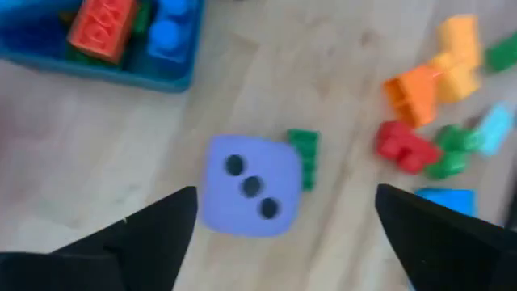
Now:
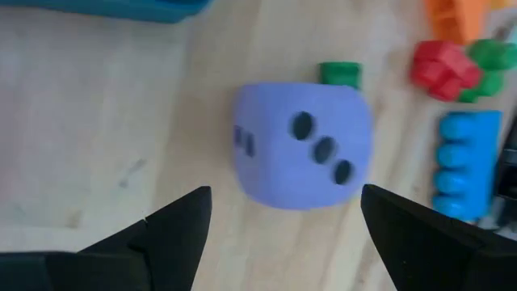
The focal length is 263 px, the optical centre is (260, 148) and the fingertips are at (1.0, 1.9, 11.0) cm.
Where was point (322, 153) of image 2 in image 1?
[251, 189]
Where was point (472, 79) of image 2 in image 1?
[430, 156]
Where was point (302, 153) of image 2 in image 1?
[233, 187]
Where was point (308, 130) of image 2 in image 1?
[240, 169]
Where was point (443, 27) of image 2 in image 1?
[402, 112]
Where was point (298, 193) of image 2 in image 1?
[228, 219]
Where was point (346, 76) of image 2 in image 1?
[305, 141]
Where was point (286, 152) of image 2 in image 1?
[221, 184]
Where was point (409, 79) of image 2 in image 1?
[375, 154]
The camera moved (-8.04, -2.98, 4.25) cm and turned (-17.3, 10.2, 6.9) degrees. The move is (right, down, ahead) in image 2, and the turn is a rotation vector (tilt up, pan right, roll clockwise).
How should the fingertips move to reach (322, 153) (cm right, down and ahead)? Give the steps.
In image 1: (251, 189)
Lens distortion: small
Without the rotation = (251, 189) rotated by (17.3, -10.2, -6.9) degrees = (203, 113)
Disparity in x = 203 - 322 = -119 px
Pixels from centre = 203 - 260 = -57 px
Depth = (focal length × move right - pixels from centre × move ahead) / disparity = (263 × (-8.04) - (-57) × 4.25) / (-119) = (-2114.52 - (-242.25)) / (-119) = -1872.27 / (-119) = 15.7 cm
Right of the camera = (x - centre x) × depth / focal length = (322 - 260) × 15.7 / 263 = 3.7 cm
Down from the camera = (y - centre y) × depth / focal length = (153 - 148) × 15.7 / 263 = 0.3 cm
Offset = (right, down, depth) - fingertips = (3.7, 0.3, 15.7) - (1.0, 1.9, 11.0) = (2.7, -1.6, 4.7) cm
Between the fingers? no
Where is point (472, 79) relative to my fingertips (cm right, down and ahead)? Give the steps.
In image 1: (430, 156)
Lens distortion: small
Without the rotation = (430, 156) rotated by (17.3, -10.2, -6.9) degrees = (371, 61)
Disparity in x = 371 - 472 = -101 px
Pixels from centre = 371 - 260 = 111 px
Depth = (focal length × move right - pixels from centre × move ahead) / disparity = (263 × (-8.04) - 111 × 4.25) / (-101) = (-2114.52 - 471.75) / (-101) = -2586.27 / (-101) = 25.6 cm
Right of the camera ≈ 21.0 cm
Down from the camera ≈ -6.8 cm
Offset = (right, down, depth) - fingertips = (21.0, -6.8, 25.6) - (1.0, 1.9, 11.0) = (20.0, -8.7, 14.6) cm
Between the fingers? no
